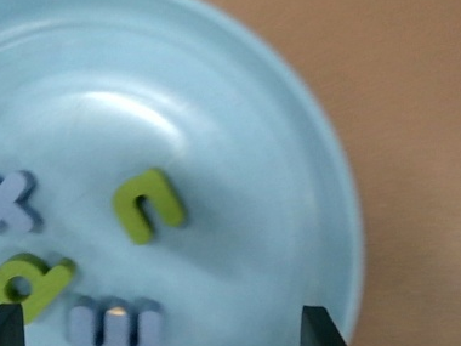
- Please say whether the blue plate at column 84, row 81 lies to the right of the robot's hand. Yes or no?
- no
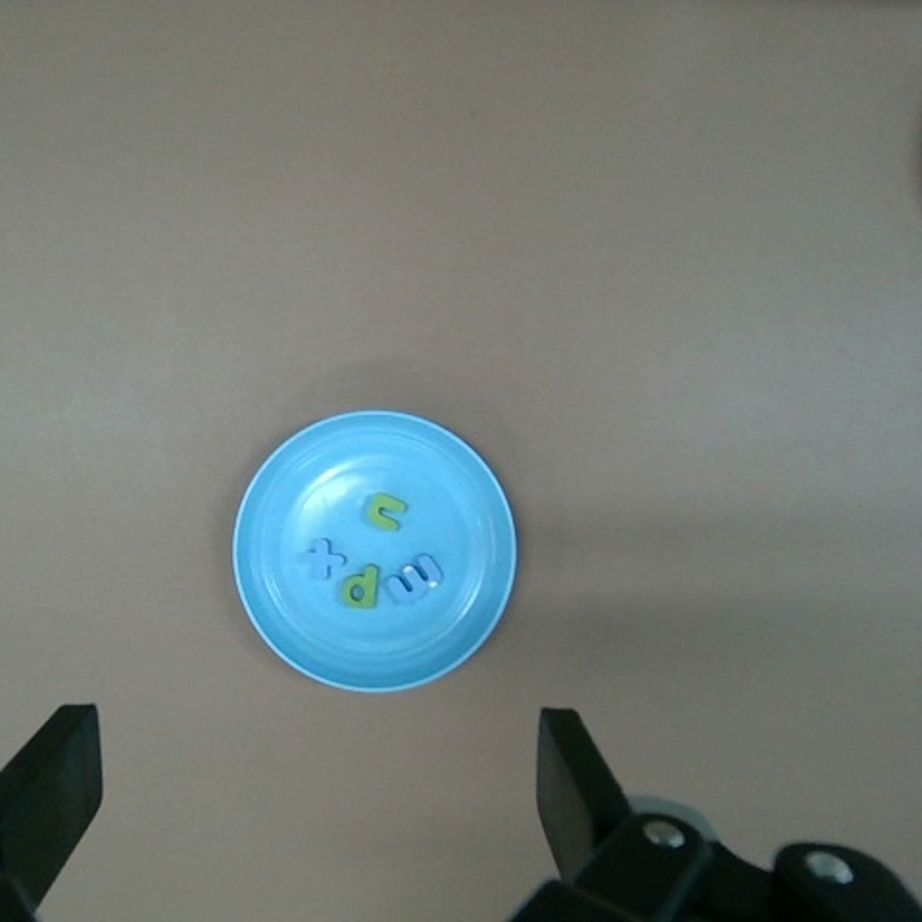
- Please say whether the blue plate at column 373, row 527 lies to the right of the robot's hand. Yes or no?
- yes
